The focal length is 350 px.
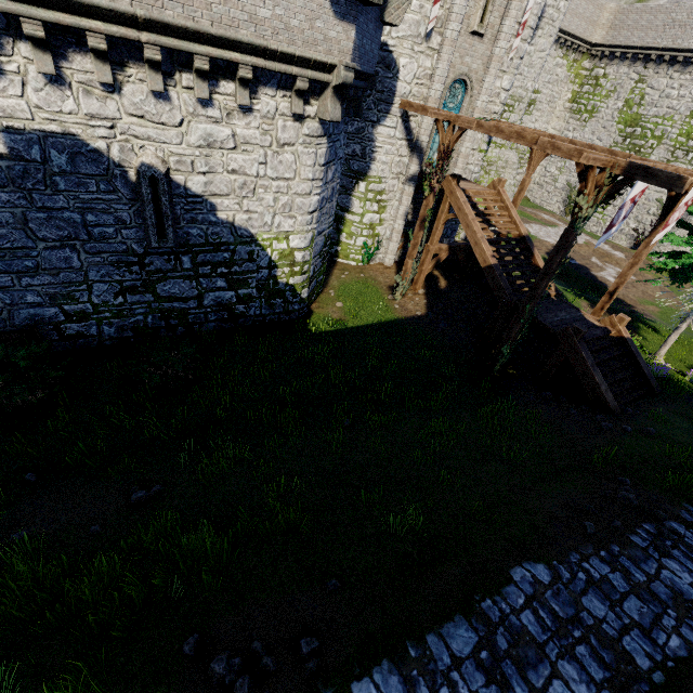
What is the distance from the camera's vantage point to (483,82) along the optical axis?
16.0 metres

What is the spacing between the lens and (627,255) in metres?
28.7

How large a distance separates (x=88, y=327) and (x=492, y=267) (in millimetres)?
14535

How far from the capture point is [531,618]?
16.1 ft

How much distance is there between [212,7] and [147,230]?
17.7 ft

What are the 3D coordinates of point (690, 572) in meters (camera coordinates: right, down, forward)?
(5.55, 3.64, 5.59)

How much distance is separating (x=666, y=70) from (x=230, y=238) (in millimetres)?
38556

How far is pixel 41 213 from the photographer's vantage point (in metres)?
8.55

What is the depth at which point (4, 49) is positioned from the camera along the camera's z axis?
6762 mm

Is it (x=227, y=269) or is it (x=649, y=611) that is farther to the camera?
(x=227, y=269)

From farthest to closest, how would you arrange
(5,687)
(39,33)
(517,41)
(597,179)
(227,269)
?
(517,41)
(227,269)
(597,179)
(39,33)
(5,687)

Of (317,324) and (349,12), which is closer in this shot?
(349,12)

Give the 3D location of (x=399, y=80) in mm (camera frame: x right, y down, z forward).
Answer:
(2205, -11160, 14547)

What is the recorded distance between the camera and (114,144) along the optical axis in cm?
839

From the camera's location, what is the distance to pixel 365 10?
9164mm

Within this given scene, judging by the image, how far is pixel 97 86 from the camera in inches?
302

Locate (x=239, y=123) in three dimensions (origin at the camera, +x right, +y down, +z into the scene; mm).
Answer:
(-2874, -5995, 9336)

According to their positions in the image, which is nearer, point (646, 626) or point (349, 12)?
point (646, 626)

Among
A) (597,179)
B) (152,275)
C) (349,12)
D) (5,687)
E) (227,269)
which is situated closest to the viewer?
(5,687)

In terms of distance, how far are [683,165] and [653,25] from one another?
1134 cm

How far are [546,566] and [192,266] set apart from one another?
11567 millimetres

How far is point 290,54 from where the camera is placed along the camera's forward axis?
8500 millimetres

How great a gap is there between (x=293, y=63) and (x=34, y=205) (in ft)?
23.9
